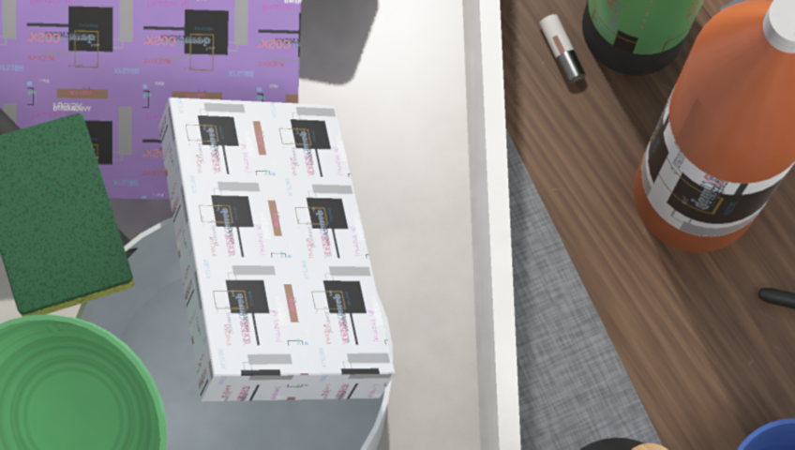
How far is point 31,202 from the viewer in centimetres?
108.1

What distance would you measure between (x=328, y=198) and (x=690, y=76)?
0.760ft

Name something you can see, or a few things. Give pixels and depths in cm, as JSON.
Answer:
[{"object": "battery", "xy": [562, 49], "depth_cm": 126.8}, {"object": "sponge", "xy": [57, 219], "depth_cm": 108.1}]

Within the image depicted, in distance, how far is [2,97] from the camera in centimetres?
115.6

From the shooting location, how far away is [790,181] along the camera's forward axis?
4.123ft

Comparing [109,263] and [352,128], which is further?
[352,128]

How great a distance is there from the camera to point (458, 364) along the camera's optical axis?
3.978ft

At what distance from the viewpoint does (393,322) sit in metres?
1.220

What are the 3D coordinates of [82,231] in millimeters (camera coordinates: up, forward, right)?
(-4, 1081, -191)

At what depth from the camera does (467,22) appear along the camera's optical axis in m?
1.236

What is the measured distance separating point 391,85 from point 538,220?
14.3cm

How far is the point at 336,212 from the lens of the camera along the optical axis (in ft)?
3.575

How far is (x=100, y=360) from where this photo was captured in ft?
3.481

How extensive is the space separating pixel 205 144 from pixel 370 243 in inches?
7.44

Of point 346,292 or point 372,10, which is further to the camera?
point 372,10

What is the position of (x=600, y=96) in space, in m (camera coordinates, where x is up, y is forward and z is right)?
(0.092, 1.273, 0.145)

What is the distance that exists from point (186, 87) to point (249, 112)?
74mm
